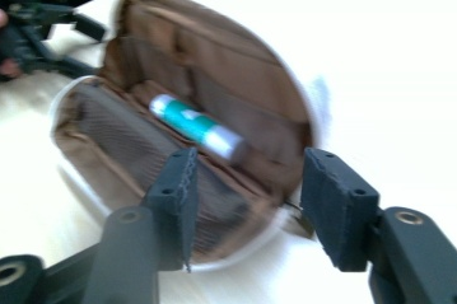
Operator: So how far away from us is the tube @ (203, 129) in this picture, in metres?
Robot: Somewhere near 0.217 metres.
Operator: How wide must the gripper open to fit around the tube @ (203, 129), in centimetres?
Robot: Around 2.2 centimetres, I'd say.
